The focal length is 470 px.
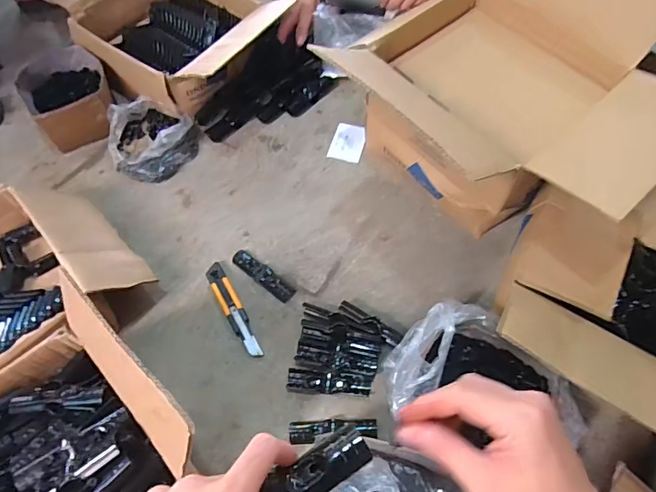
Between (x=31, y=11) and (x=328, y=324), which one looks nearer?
(x=328, y=324)

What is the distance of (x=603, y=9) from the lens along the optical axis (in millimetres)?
685

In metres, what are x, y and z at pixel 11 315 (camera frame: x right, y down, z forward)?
(-0.492, 0.108, 0.759)

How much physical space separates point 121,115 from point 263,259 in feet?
1.477

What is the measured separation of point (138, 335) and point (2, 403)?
193mm

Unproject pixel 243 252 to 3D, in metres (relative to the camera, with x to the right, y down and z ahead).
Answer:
(-0.152, 0.011, 0.856)

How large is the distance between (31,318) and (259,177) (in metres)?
0.455

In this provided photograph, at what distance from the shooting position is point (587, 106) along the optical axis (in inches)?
26.84

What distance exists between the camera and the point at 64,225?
2.589 feet

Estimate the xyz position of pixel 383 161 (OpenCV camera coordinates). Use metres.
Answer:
(0.113, -0.170, 0.951)

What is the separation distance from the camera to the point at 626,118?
64.7 cm

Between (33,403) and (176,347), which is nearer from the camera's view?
(33,403)

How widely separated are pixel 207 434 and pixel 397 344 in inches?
12.33

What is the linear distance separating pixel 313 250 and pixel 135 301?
0.313 metres

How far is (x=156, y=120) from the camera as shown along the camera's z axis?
1.027 metres

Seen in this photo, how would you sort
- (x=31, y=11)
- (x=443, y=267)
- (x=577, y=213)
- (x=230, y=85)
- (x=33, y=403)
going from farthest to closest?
1. (x=31, y=11)
2. (x=230, y=85)
3. (x=443, y=267)
4. (x=577, y=213)
5. (x=33, y=403)

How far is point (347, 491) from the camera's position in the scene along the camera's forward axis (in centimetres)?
58.2

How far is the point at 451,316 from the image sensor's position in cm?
65.4

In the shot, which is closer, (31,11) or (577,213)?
(577,213)

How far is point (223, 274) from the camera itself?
2.744 ft

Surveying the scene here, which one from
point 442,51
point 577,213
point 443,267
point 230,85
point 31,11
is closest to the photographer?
point 577,213

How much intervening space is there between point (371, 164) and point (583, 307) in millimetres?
485

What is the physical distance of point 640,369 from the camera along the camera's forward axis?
0.560 meters
